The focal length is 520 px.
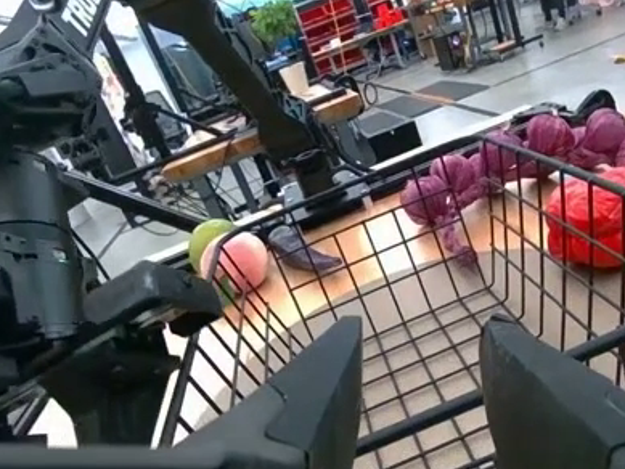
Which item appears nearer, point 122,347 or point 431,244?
point 122,347

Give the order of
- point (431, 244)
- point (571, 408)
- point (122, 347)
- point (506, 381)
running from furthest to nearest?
point (431, 244) > point (122, 347) > point (506, 381) > point (571, 408)

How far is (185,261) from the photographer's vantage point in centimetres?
80.3

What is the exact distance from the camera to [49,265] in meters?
0.248

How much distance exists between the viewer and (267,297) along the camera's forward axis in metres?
0.588

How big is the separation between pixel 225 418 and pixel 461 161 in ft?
1.780

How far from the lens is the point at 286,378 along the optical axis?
7.4 centimetres

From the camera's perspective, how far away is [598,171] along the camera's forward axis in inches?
19.48

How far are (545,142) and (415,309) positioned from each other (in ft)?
0.855

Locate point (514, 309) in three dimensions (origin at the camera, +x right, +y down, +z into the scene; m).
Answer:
(0.161, 0.059, 0.390)

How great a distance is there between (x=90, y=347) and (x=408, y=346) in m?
0.244

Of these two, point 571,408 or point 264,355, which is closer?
point 571,408

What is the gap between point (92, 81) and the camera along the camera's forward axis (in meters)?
0.331

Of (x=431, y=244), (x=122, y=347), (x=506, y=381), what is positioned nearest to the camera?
(x=506, y=381)

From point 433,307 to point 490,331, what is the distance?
0.358 m

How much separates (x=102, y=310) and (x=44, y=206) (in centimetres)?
6.0

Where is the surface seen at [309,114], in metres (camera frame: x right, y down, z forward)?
(-0.002, -0.171, 0.748)

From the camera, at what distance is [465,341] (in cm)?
37.8

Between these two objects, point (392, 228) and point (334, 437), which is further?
point (392, 228)

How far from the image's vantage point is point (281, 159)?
2.489ft

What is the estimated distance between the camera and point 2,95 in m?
0.284

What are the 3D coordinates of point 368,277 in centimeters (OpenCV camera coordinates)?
(6.1, 4.5, 53.9)

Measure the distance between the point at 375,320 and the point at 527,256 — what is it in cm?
15.0
